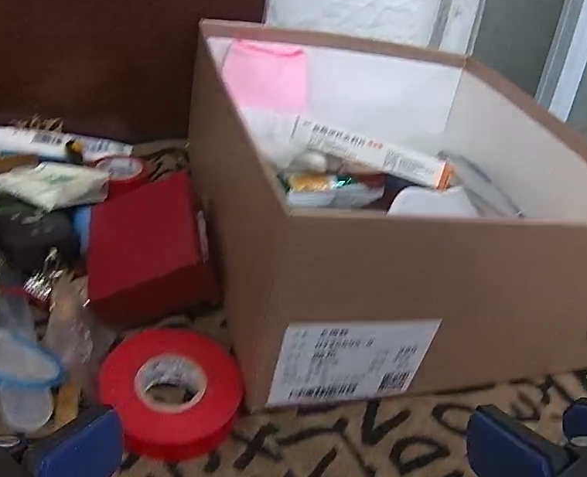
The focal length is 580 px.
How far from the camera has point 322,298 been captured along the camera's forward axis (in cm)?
24.1

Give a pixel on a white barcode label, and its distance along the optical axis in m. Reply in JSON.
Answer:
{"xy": [356, 362], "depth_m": 0.274}

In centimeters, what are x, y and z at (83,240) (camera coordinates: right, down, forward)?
(-13.0, 0.0, 34.2)

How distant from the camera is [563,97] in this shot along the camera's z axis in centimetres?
63.9

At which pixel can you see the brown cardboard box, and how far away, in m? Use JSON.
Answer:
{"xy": [456, 281], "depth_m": 0.255}

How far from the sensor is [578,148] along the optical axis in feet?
1.272

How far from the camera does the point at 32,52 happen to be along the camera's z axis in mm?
430

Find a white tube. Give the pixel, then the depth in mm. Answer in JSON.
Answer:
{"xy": [46, 144], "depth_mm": 442}

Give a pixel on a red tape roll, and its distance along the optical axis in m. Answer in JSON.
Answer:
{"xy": [170, 393], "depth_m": 0.288}

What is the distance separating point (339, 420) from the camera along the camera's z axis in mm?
290

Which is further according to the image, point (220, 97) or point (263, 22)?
point (263, 22)

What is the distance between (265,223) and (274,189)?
21 mm

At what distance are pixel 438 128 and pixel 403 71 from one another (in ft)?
0.252

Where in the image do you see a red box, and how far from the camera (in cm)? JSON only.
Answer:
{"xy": [146, 250], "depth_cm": 31.2}

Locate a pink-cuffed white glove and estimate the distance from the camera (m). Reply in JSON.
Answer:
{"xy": [263, 76], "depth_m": 0.460}

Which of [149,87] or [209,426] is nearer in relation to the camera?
[209,426]

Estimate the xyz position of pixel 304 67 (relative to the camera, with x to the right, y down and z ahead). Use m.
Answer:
(0.009, -0.146, 0.476)

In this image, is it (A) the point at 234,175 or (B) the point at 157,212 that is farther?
(B) the point at 157,212

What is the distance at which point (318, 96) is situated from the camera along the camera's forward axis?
502mm

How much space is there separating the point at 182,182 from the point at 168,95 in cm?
17.9

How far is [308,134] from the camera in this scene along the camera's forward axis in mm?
399

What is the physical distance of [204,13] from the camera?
457 millimetres

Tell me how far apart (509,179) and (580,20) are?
28.6cm
